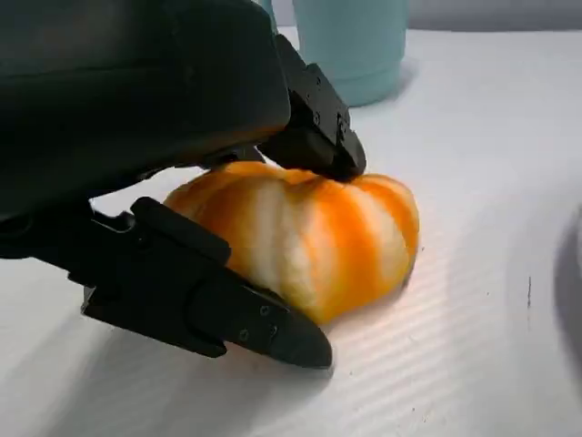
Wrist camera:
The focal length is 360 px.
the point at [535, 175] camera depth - 0.185 meters
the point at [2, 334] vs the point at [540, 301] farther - The point at [2, 334]
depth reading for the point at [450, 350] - 0.128 meters
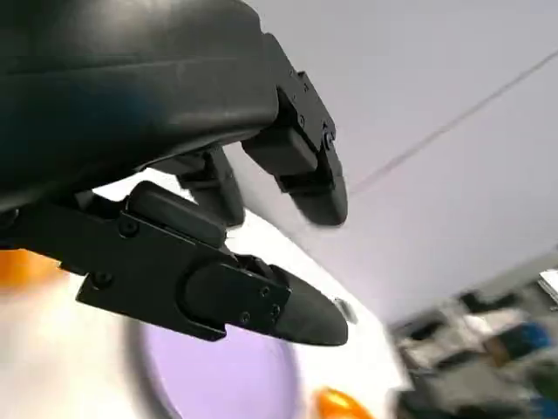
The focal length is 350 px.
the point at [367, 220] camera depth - 0.632 meters
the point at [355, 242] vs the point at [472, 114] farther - The point at [355, 242]
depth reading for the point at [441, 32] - 0.458 meters
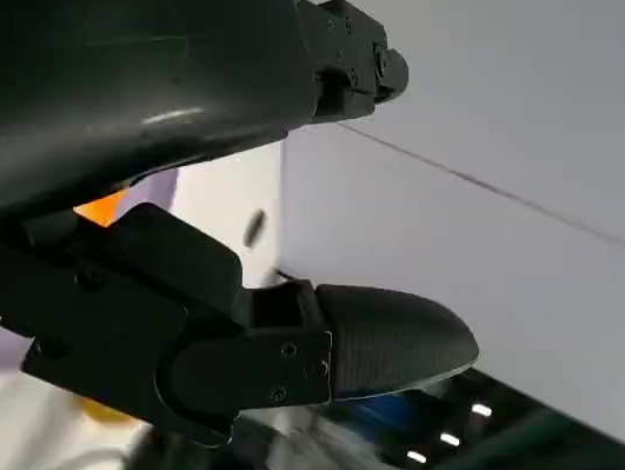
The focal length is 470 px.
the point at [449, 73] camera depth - 0.442 meters
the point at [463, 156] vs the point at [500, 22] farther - The point at [463, 156]
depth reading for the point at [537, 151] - 0.450 meters
